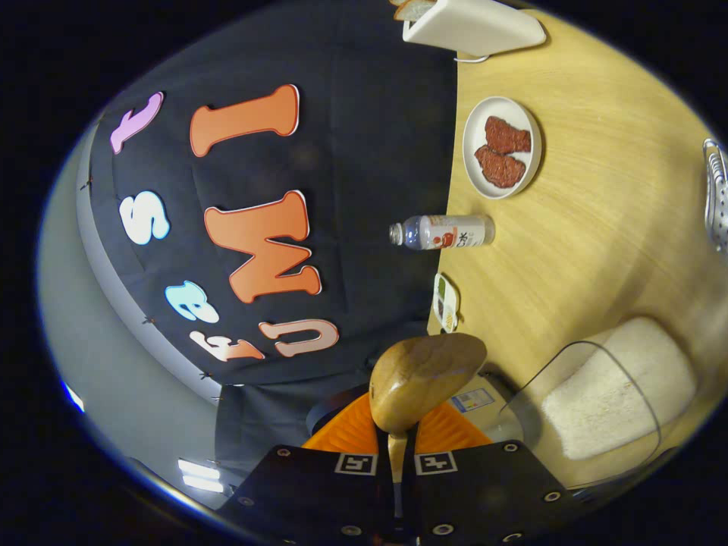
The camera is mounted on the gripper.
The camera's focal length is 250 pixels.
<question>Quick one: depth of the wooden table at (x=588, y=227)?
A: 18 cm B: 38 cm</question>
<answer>A</answer>
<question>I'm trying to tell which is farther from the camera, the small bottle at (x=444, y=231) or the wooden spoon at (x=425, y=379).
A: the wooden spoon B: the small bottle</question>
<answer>B</answer>
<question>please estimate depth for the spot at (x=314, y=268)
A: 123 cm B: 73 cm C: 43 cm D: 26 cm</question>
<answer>B</answer>
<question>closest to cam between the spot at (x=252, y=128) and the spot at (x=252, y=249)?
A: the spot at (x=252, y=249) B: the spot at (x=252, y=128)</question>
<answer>B</answer>
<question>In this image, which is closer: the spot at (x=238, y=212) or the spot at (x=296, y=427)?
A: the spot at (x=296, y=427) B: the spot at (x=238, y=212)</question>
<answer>B</answer>
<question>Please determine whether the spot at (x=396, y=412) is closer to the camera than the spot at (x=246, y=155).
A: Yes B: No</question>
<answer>A</answer>
